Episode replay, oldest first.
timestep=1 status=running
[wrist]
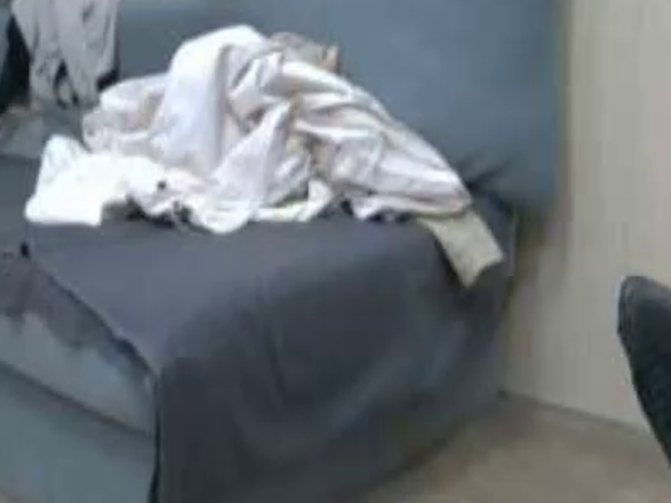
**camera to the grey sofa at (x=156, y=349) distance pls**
approximately 0.81 meters

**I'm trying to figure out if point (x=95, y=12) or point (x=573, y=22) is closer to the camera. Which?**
point (x=573, y=22)

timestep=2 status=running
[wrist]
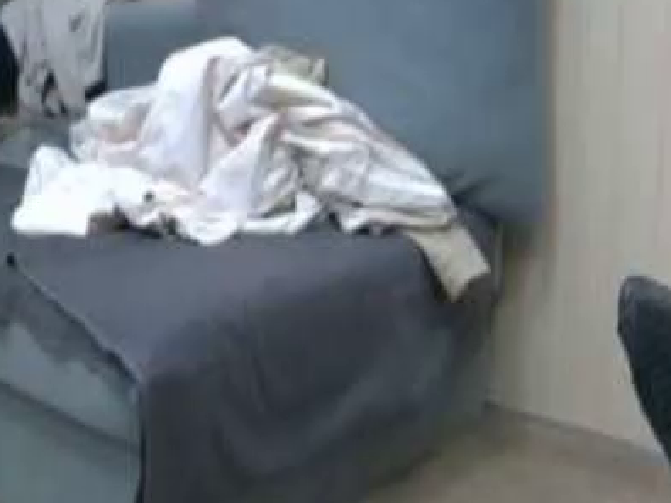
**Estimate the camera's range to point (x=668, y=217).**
approximately 1.26 meters

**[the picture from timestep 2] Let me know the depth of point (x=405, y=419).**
approximately 1.18 meters

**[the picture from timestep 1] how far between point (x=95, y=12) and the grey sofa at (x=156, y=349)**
approximately 1.09 meters

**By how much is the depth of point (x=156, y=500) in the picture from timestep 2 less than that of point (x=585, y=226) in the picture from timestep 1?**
0.53 meters

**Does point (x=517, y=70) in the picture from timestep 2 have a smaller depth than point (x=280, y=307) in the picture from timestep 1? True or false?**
false

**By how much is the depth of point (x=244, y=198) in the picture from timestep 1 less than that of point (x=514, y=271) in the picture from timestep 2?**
0.22 meters

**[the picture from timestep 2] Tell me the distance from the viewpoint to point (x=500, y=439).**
approximately 1.36 meters

